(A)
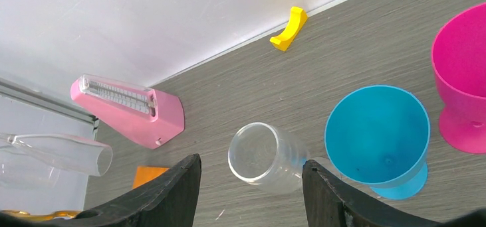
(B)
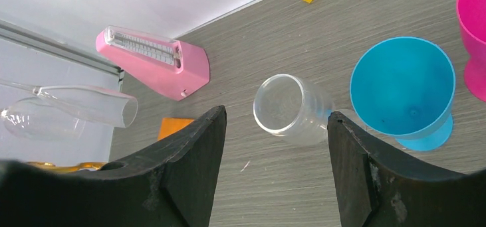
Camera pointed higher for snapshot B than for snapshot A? no
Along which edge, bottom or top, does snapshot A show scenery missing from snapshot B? top
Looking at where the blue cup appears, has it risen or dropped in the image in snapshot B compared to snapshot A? risen
